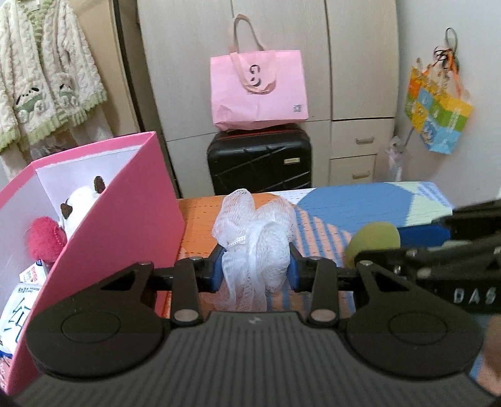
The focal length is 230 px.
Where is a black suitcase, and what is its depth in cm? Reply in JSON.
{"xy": [260, 160], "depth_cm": 73.5}
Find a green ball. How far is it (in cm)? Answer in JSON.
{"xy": [374, 239], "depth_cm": 14.6}
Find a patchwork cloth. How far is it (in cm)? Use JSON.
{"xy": [344, 210], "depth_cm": 24.2}
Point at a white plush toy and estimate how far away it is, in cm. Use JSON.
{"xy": [80, 203], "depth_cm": 17.4}
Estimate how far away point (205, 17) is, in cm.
64.3
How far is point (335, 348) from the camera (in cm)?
4.5
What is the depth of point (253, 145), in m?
0.730
